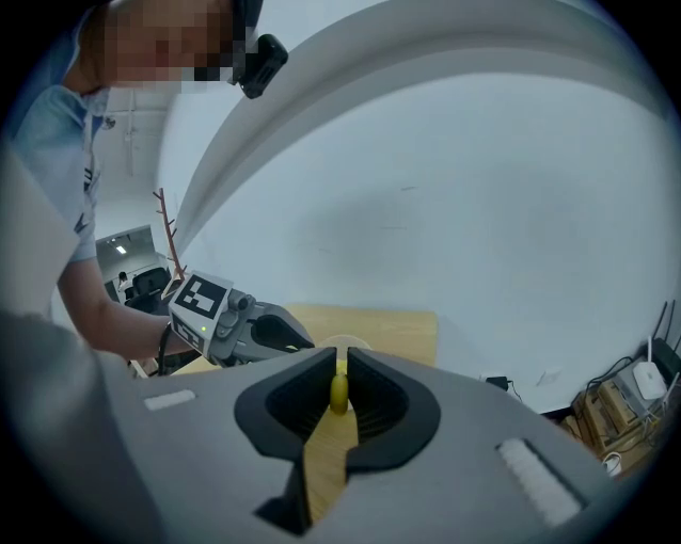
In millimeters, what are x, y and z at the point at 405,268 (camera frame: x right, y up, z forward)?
(174, 10, 416)

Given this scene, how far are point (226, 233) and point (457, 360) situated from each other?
4.016ft

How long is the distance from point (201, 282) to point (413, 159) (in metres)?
0.473

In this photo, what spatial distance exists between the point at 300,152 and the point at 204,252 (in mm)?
1273

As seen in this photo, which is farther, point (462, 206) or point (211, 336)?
point (462, 206)

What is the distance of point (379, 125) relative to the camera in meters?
0.311

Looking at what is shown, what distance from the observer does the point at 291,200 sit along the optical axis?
20.26 inches

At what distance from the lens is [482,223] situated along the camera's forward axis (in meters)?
0.286

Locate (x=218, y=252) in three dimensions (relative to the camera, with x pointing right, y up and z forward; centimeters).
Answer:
(-85.0, 13.6, 96.4)

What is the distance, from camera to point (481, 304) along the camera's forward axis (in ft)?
1.111

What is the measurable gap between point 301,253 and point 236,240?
48.0 centimetres

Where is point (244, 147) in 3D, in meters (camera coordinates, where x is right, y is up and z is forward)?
(-0.411, 0.533, 0.530)

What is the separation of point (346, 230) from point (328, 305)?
0.291 metres

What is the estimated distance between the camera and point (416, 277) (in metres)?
0.408

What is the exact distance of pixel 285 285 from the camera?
0.690 m

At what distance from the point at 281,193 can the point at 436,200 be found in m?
0.494

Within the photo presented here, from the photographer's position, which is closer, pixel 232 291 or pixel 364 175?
pixel 232 291

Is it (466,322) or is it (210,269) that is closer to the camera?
(466,322)

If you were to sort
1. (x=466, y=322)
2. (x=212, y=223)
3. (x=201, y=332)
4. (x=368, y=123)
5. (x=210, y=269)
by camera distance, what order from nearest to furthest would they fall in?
(x=201, y=332)
(x=368, y=123)
(x=466, y=322)
(x=212, y=223)
(x=210, y=269)

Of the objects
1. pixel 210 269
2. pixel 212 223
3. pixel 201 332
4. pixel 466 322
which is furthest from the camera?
pixel 210 269

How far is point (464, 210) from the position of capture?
298 millimetres

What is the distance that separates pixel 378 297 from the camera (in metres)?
0.486

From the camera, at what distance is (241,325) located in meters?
0.193
